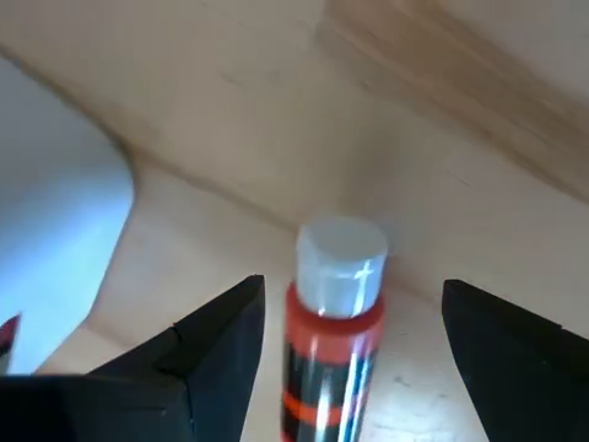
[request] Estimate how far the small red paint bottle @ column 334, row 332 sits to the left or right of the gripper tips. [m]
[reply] Left 0.005 meters
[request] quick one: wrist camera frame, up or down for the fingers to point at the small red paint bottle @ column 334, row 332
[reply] Down
